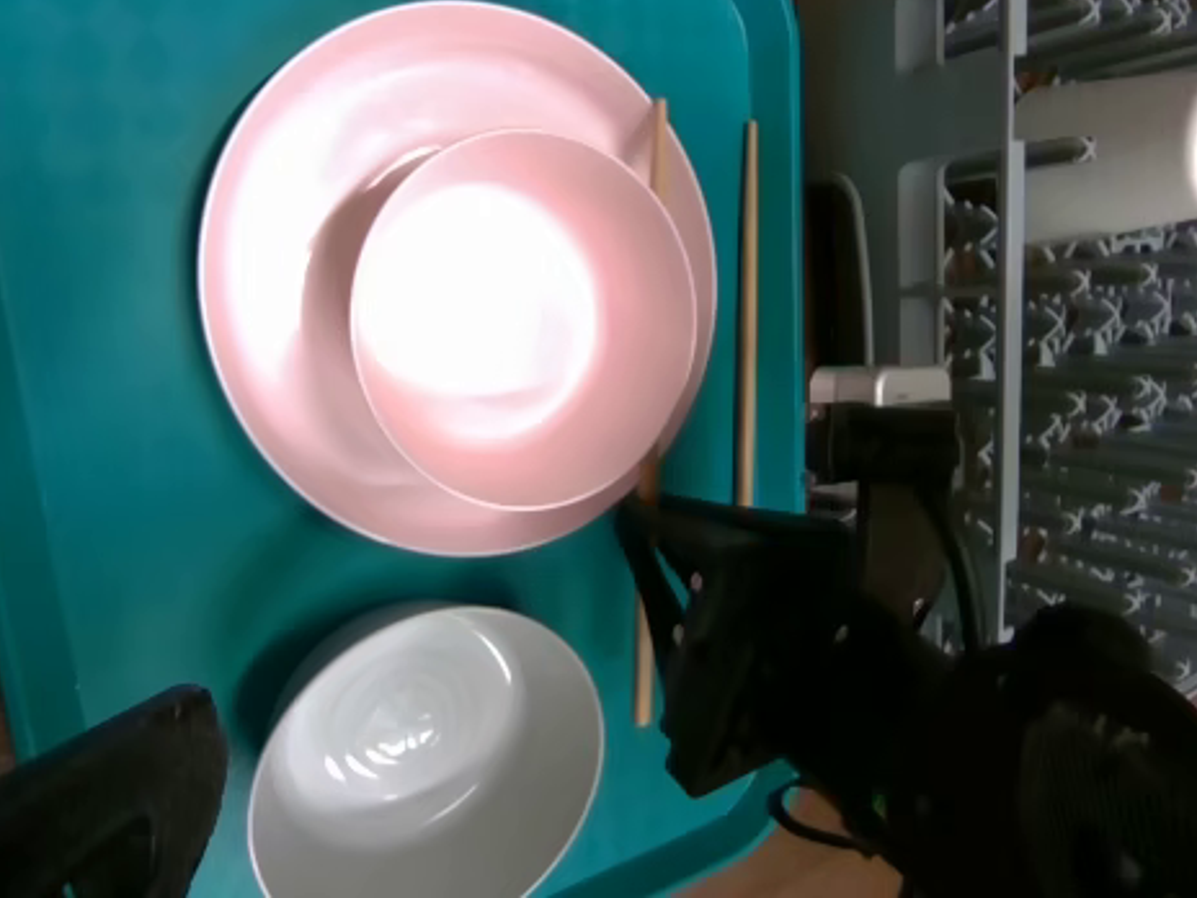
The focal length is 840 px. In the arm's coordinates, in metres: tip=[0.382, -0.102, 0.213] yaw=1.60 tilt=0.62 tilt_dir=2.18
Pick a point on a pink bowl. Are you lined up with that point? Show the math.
Pink bowl: at (524, 316)
Spot straight below the gripper: (301, 468)
Offset right in the picture ~ 0.082 m
Offset up in the picture ~ 0.049 m
Picture right, in the arm's axes = (cos(yaw), sin(yaw)) = (cos(1.60), sin(1.60)) = (-0.029, 1.000)
Picture up, in the arm's axes = (-sin(yaw), cos(yaw)) = (-1.000, -0.029)
Move = offset right * picture right + offset up * picture up = 0.082 * (-0.029, 1.000) + 0.049 * (-1.000, -0.029) = (-0.051, 0.081) m
Goal = tip + move = (0.382, -0.102) + (-0.051, 0.081) = (0.331, -0.021) m
Length of the move = sqrt((-0.051)**2 + 0.081**2) = 0.096 m
Lined up (within 0.02 m)? 0.096 >= 0.02, so no
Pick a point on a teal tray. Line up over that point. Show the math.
Teal tray: at (70, 76)
Spot straight below the gripper: (301, 468)
Offset right in the picture ~ -0.056 m
Offset up in the picture ~ 0.115 m
Picture right, in the arm's axes = (cos(yaw), sin(yaw)) = (cos(1.60), sin(1.60)) = (-0.029, 1.000)
Picture up, in the arm's axes = (-sin(yaw), cos(yaw)) = (-1.000, -0.029)
Move = offset right * picture right + offset up * picture up = -0.056 * (-0.029, 1.000) + 0.115 * (-1.000, -0.029) = (-0.113, -0.059) m
Goal = tip + move = (0.382, -0.102) + (-0.113, -0.059) = (0.269, -0.161) m
Length of the move = sqrt((-0.113)**2 + (-0.059)**2) = 0.127 m
Lined up already (within 0.02 m)? 0.127 >= 0.02, so no
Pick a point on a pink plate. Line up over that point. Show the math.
Pink plate: at (432, 73)
Spot straight below the gripper: (301, 468)
Offset right in the picture ~ 0.048 m
Offset up in the picture ~ 0.129 m
Picture right, in the arm's axes = (cos(yaw), sin(yaw)) = (cos(1.60), sin(1.60)) = (-0.029, 1.000)
Picture up, in the arm's axes = (-sin(yaw), cos(yaw)) = (-1.000, -0.029)
Move = offset right * picture right + offset up * picture up = 0.048 * (-0.029, 1.000) + 0.129 * (-1.000, -0.029) = (-0.130, 0.044) m
Goal = tip + move = (0.382, -0.102) + (-0.130, 0.044) = (0.252, -0.058) m
Length of the move = sqrt((-0.130)**2 + 0.044**2) = 0.137 m
Lined up already (within 0.02 m)? 0.137 >= 0.02, so no
